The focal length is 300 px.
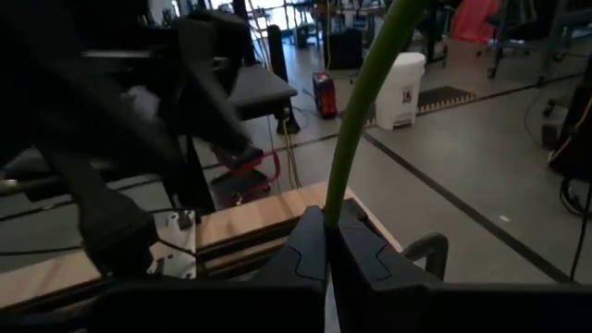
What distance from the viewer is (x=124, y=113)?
10.7 cm

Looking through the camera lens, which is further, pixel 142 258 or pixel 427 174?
pixel 427 174

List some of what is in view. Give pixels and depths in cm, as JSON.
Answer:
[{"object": "white bin", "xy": [404, 88], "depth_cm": 257.8}]

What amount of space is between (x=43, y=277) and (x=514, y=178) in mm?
2362

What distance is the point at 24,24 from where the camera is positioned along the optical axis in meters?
0.103

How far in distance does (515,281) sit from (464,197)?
622 millimetres

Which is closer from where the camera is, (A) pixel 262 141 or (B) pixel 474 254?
(B) pixel 474 254

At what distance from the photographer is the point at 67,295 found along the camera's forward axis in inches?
18.13

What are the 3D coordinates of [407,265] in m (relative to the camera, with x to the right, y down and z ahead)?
(0.024, 0.021, 0.065)

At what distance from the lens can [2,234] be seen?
2.118 metres

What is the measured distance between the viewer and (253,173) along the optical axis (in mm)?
2150

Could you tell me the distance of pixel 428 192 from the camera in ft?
6.368

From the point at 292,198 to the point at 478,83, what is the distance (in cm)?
373.1

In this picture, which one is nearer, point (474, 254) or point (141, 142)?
point (141, 142)

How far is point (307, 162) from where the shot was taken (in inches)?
96.49

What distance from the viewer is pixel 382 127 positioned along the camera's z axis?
285.5cm

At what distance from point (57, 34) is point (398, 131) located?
2.814 metres

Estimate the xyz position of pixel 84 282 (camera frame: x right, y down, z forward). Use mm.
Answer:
(-344, 184, 478)
